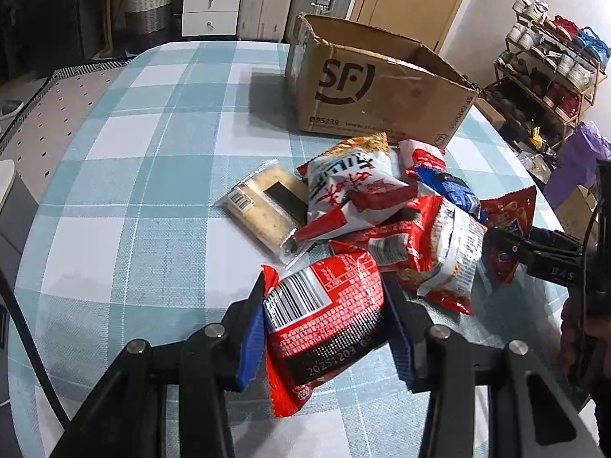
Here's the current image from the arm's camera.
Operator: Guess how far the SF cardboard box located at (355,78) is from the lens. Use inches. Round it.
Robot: 10 in.
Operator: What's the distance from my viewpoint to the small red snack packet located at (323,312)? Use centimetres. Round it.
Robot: 10 cm.
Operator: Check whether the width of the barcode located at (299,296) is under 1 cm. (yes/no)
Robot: No.
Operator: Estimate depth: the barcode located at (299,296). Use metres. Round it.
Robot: 0.10 m.
